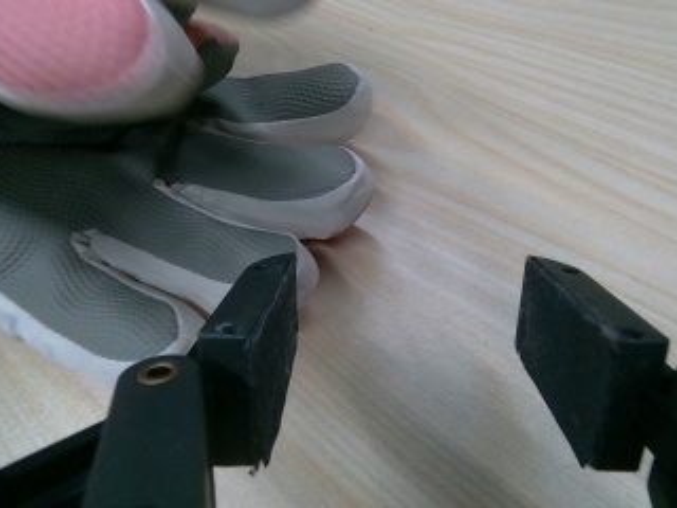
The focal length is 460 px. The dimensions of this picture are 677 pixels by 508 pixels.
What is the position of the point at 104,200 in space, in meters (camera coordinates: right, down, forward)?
(-0.069, -0.016, 0.139)

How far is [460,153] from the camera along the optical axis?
0.544ft

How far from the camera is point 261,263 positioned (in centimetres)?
9.3

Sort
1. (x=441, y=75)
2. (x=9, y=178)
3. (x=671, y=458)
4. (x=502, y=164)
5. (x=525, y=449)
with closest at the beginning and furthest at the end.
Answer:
(x=671, y=458)
(x=525, y=449)
(x=9, y=178)
(x=502, y=164)
(x=441, y=75)

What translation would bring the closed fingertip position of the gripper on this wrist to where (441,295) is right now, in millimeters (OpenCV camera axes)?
(16, 6, 26)

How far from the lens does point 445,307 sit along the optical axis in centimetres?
13.6

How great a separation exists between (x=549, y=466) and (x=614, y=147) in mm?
113

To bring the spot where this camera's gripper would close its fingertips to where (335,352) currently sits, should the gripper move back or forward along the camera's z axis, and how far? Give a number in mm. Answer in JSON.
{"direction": "forward", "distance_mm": 22}

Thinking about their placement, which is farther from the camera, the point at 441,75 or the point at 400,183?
the point at 441,75

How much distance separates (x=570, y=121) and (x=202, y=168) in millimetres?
133

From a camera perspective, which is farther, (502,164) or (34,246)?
(502,164)

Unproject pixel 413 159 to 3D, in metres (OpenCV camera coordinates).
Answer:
(0.028, -0.034, 0.167)

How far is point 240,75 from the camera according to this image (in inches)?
8.11

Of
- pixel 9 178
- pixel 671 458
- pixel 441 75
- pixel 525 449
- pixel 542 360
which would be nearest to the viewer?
pixel 671 458

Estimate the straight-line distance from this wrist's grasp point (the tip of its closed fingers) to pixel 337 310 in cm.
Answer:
3.4

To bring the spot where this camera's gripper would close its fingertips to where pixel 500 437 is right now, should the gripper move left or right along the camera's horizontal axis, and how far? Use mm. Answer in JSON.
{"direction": "right", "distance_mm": 26}

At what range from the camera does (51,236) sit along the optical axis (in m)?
0.13

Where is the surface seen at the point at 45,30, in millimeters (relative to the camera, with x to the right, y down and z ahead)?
(-50, -38, 81)

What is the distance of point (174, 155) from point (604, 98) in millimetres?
159

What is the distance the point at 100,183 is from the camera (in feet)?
0.46

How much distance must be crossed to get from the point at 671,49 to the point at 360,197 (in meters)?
0.15

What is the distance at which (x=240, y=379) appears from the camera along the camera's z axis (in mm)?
69

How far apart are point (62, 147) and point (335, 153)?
83mm

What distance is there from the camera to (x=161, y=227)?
0.14 metres

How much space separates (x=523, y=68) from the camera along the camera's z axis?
184mm

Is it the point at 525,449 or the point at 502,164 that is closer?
the point at 525,449

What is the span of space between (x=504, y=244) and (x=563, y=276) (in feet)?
0.20
